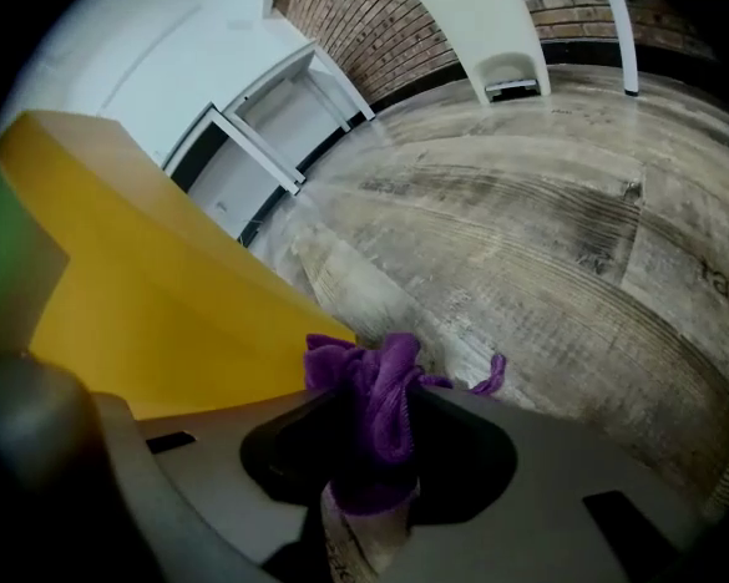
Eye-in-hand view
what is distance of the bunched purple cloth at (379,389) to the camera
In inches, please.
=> around 3.8 in
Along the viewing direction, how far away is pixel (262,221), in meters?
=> around 1.609 m
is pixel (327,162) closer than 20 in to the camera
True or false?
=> false
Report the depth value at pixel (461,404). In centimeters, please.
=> around 6.3 cm
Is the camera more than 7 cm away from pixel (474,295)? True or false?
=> true
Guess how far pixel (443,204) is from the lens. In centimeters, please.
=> around 21.6 cm
